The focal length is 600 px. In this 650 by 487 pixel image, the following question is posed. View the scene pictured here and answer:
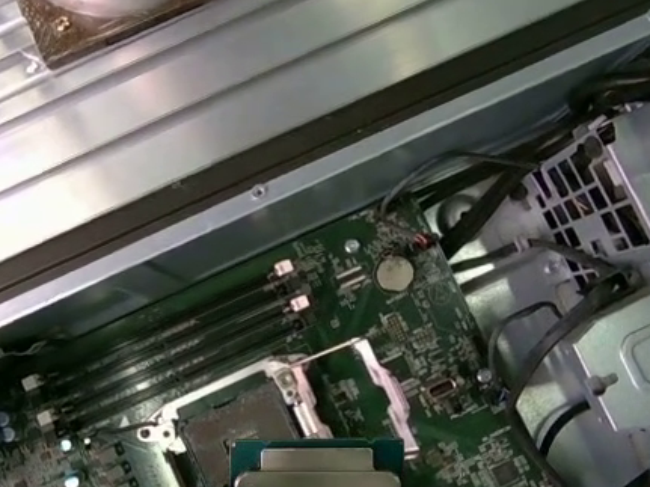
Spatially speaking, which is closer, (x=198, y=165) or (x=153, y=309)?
(x=153, y=309)

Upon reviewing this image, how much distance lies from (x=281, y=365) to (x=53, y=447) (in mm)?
133

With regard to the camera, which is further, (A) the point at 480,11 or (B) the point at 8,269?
(A) the point at 480,11

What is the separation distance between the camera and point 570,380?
1.125ft

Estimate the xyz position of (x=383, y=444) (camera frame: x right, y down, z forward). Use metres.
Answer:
(0.015, 0.052, 0.153)

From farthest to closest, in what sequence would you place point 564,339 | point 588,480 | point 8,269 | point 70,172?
point 70,172
point 588,480
point 564,339
point 8,269

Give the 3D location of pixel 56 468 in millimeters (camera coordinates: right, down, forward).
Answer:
(-147, 123, 309)

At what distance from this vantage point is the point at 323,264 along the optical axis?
0.33 metres

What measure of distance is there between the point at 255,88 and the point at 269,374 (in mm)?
176

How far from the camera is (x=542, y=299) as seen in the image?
13.76 inches

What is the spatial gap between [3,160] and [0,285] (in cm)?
22.0

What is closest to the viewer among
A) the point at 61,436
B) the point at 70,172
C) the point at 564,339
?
the point at 564,339

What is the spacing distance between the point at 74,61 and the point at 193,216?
245 mm

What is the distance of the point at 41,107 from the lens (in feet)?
1.20

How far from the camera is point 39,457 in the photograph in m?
0.31

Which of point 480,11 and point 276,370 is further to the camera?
point 480,11

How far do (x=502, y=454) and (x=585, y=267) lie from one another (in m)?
0.11

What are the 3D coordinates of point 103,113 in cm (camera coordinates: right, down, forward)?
(-13.8, -8.1, 36.7)

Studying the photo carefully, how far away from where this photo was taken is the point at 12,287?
0.578 ft

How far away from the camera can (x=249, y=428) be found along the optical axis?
31.4 centimetres

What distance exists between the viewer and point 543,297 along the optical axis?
13.77 inches

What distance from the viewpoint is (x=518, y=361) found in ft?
1.13

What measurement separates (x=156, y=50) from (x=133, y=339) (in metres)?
0.18
